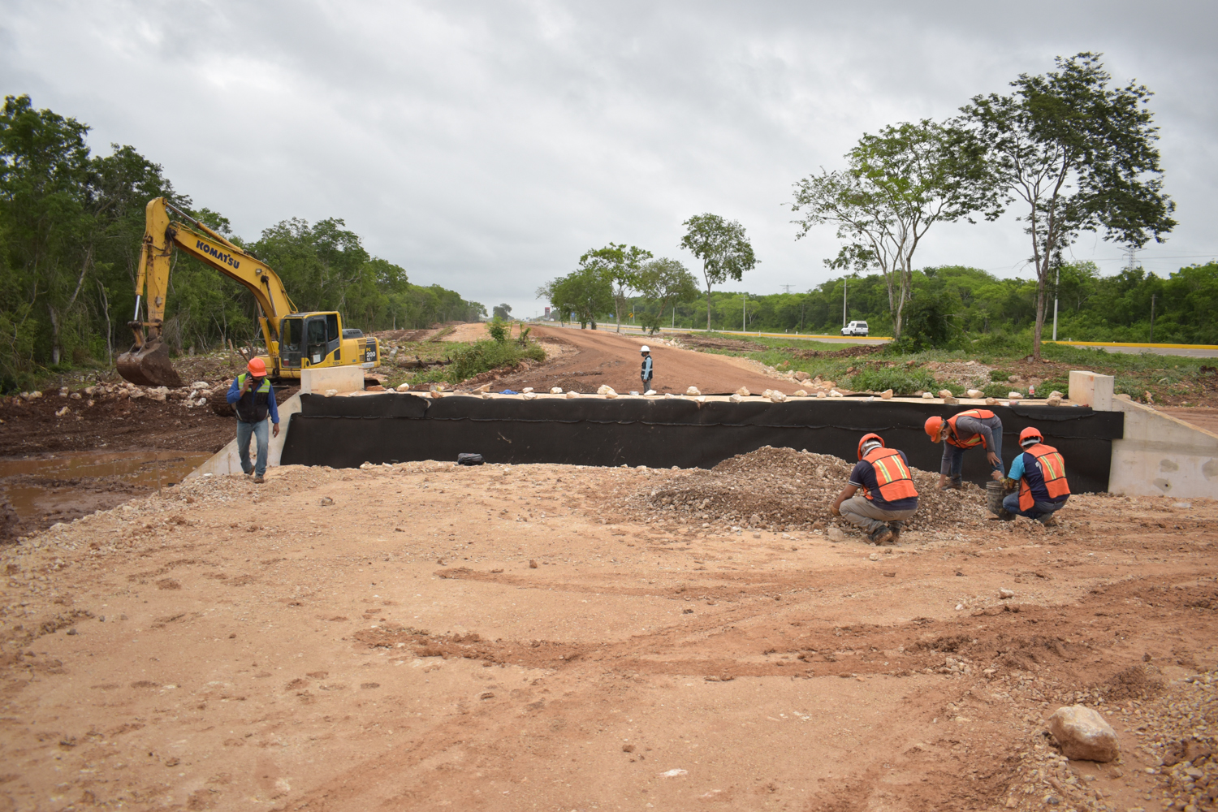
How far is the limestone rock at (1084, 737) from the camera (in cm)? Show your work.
Edges: (1051, 733), (1115, 733)
True size ≈ 27.7 cm
Size in pixels = 1115 − 1051 = 64 px
Focal length ≈ 670 px
Distance from the camera = focal length × true size ÷ size in pixels = 670 × 27.7 ÷ 64 = 290.0 cm
